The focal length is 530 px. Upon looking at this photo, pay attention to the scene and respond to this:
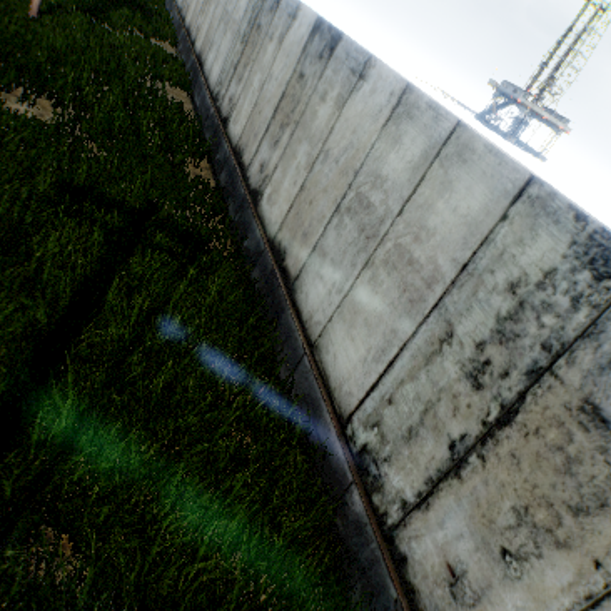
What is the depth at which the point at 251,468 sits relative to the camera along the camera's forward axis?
16.1ft

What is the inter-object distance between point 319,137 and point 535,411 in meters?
5.25

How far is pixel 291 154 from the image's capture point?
27.5ft

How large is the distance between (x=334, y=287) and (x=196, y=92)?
11.3 metres

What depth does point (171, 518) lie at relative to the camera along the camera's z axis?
13.4ft

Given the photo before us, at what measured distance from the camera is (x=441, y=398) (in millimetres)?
4362

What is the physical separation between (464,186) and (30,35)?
38.9 ft

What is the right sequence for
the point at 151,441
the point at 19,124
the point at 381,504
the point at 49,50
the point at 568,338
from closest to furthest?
the point at 568,338
the point at 381,504
the point at 151,441
the point at 19,124
the point at 49,50

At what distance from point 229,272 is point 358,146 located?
8.79ft

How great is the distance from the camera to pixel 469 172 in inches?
188

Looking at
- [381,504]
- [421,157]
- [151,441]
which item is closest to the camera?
[381,504]

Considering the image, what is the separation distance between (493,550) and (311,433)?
2.53 metres

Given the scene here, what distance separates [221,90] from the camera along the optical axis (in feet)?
42.9

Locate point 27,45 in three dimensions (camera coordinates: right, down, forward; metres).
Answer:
(-6.25, -5.82, 12.28)

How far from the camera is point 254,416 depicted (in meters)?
5.84

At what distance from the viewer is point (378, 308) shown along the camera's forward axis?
214 inches

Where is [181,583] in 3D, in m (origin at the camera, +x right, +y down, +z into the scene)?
(-0.90, 2.03, 3.81)

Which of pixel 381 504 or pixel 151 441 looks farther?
pixel 151 441

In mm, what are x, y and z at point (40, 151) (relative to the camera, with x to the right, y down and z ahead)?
(-4025, -2334, 8241)

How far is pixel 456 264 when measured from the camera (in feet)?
15.1

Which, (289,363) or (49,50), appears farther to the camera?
(49,50)

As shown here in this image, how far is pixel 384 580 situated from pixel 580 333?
2.53 metres

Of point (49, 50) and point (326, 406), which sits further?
point (49, 50)
